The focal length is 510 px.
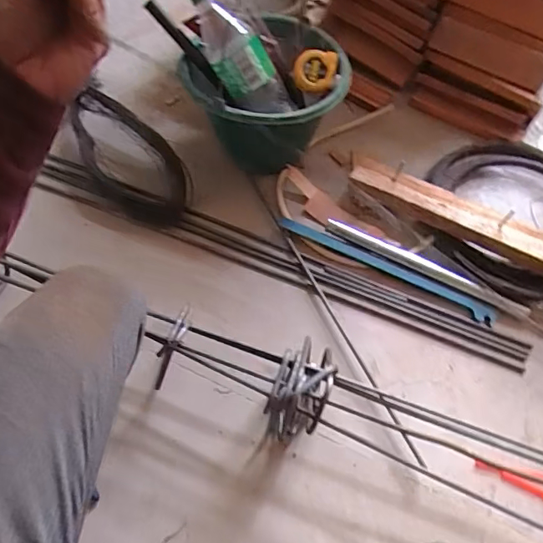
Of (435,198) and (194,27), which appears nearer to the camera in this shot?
(194,27)

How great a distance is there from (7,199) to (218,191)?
0.537m

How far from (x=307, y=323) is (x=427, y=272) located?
0.710 feet

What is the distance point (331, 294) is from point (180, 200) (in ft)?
0.979

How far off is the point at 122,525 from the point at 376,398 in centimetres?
36.8

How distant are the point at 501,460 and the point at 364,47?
776mm

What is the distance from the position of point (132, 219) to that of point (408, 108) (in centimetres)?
58.3

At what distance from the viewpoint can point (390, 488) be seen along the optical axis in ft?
2.277

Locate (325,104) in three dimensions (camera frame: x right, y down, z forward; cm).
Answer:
(8.3, -25.6, 78.1)

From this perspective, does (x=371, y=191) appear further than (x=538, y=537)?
Yes

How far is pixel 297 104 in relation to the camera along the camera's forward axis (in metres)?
0.806

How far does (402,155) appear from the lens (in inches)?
39.69

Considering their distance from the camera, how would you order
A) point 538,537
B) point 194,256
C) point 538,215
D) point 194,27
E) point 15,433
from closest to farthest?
1. point 15,433
2. point 538,537
3. point 194,27
4. point 194,256
5. point 538,215

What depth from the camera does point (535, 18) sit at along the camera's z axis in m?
1.100

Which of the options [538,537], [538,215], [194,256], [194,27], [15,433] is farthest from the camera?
[538,215]

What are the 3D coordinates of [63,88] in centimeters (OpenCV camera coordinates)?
(-14.3, -12.5, 34.7)

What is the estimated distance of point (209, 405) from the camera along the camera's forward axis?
0.734m

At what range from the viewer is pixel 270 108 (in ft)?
2.590

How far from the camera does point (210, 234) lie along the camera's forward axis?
0.854 meters

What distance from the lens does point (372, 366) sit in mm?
775

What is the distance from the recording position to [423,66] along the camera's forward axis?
1.004 metres

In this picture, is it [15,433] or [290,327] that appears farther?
[290,327]

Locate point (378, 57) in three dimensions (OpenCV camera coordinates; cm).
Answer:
(21.1, -42.1, 99.7)
